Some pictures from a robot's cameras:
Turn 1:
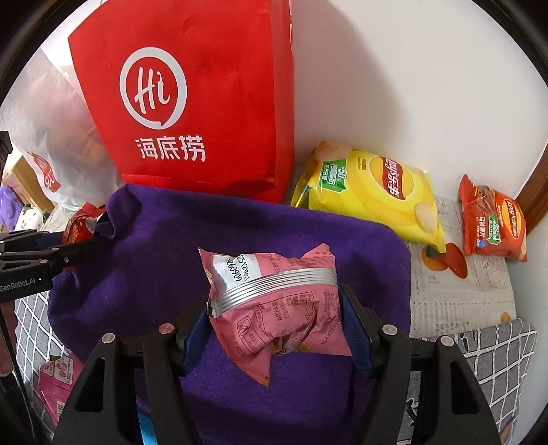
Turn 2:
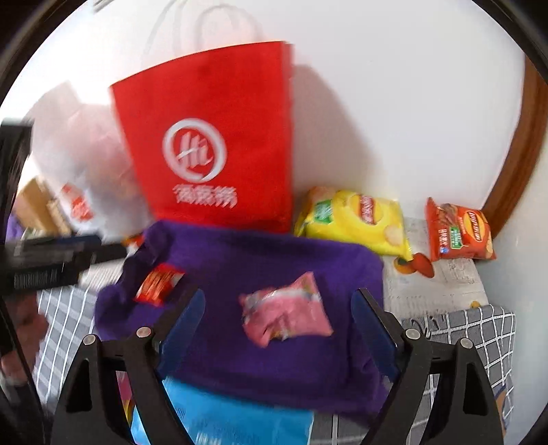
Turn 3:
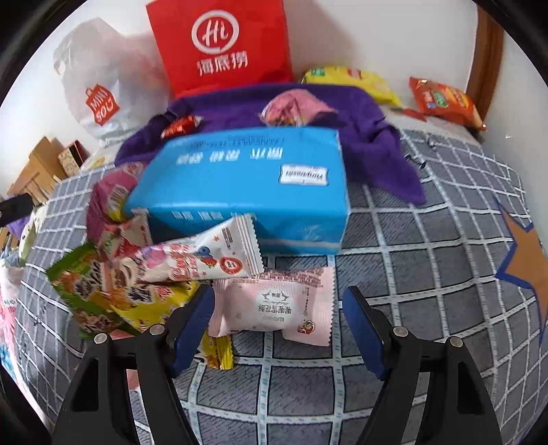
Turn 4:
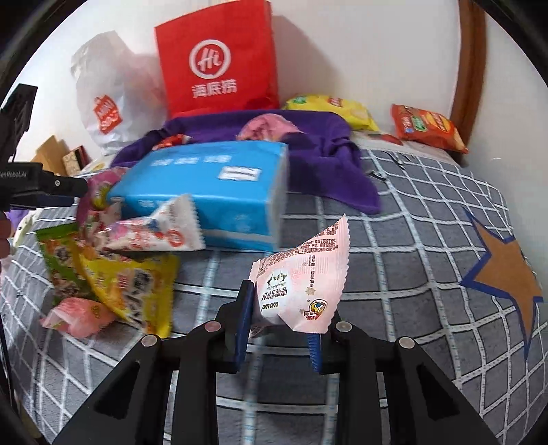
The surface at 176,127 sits 36 cm from the camera.
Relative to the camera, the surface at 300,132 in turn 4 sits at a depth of 25 cm.
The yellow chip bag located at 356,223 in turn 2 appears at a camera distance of 30 cm.
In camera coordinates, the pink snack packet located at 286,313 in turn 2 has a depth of 20 cm.
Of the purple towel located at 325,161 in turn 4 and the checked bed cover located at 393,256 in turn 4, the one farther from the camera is the purple towel.
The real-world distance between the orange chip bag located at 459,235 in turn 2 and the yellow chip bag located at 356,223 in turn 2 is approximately 21 cm.
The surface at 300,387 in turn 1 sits 13 cm from the camera.
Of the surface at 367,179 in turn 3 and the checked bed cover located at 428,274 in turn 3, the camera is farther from the surface at 367,179 in turn 3.
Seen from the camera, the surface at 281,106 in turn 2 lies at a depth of 17 cm.
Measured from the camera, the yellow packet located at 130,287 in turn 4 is 11 cm away.
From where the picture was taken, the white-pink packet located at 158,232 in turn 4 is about 13 cm away.
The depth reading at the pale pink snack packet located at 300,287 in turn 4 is 8 cm.
